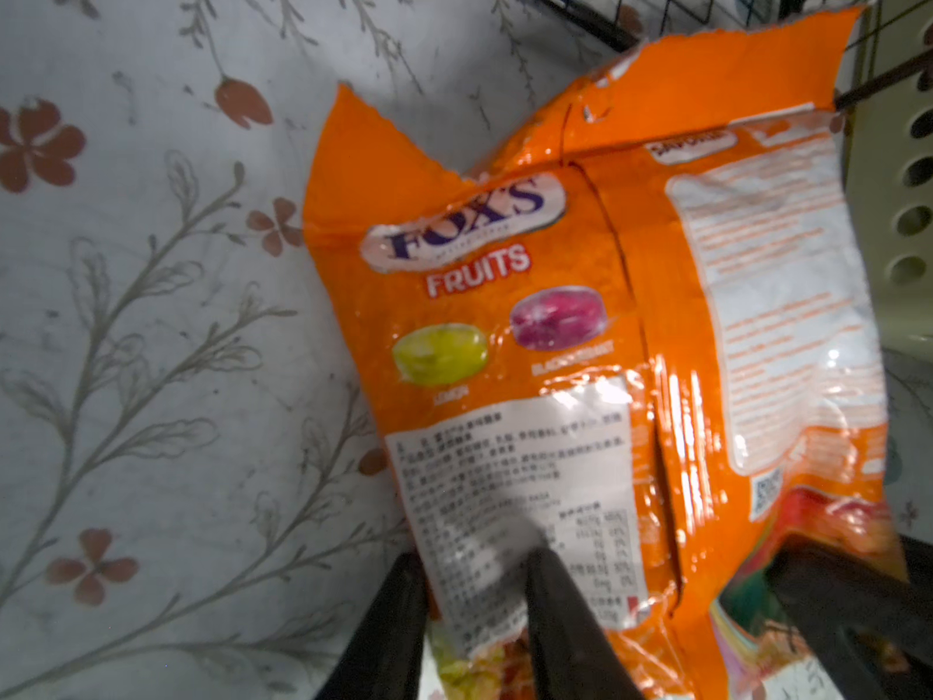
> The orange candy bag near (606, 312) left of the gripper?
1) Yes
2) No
2
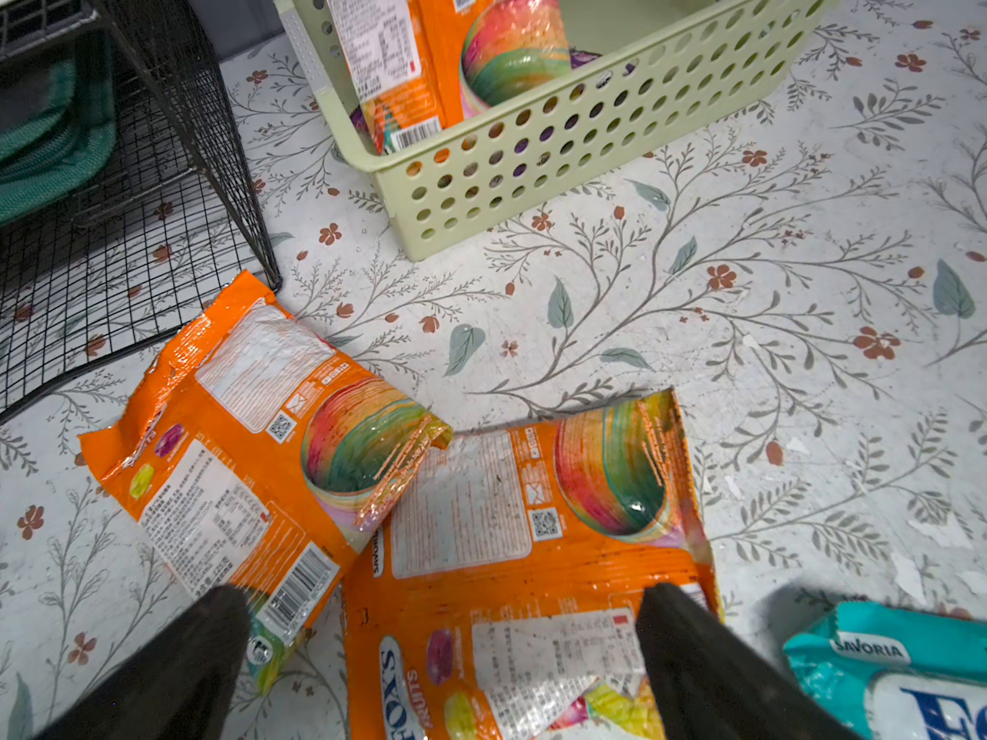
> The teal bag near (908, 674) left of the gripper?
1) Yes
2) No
2
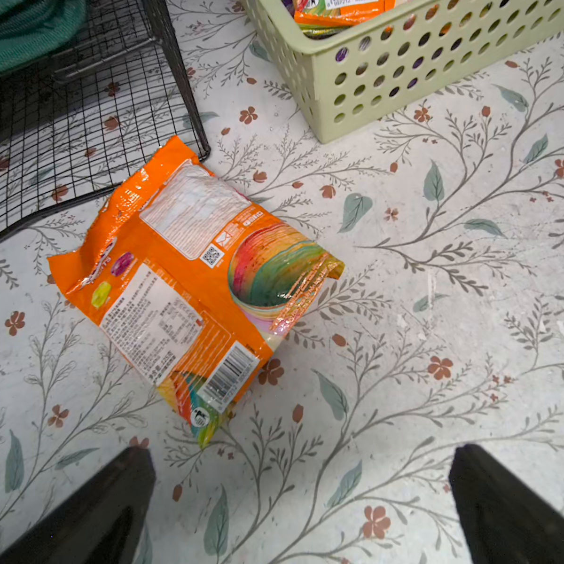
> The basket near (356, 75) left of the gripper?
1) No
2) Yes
1
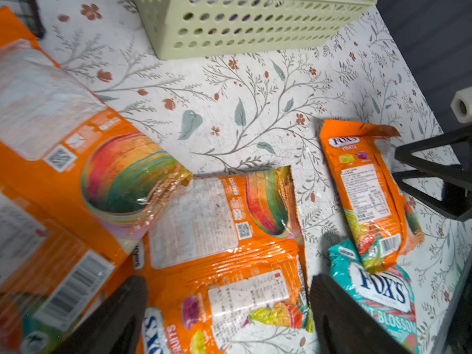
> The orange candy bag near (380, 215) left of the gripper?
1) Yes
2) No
2
